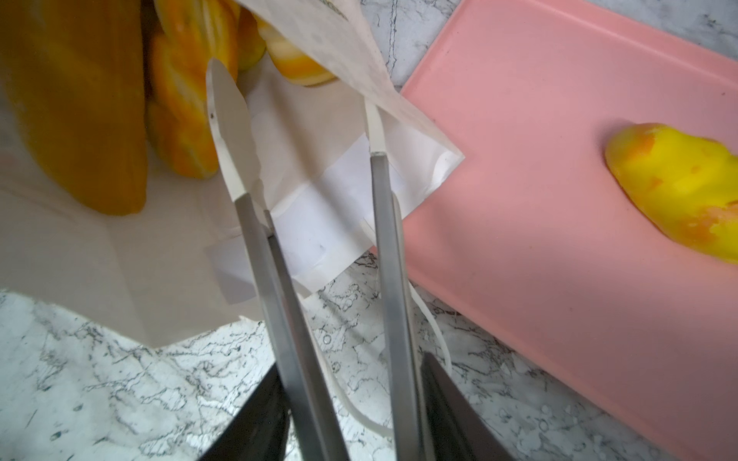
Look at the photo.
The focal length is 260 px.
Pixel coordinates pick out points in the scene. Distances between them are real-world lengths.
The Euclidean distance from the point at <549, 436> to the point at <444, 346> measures 7.2 centimetres.
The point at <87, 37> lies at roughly 10.4 centimetres from the camera.
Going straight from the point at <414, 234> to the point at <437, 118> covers 9.1 centimetres.
